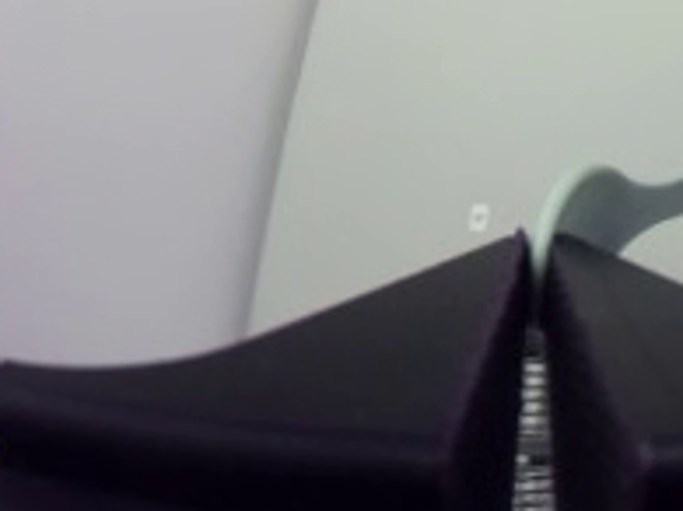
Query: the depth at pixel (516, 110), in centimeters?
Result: ~52.3 centimeters
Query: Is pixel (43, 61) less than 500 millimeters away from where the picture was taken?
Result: No
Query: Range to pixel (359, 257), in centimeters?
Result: ~62.9 centimeters
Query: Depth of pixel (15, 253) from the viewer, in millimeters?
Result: ~621 millimeters
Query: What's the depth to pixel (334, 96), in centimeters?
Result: ~69.6 centimeters
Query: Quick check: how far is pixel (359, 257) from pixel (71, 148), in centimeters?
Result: ~25.6 centimeters
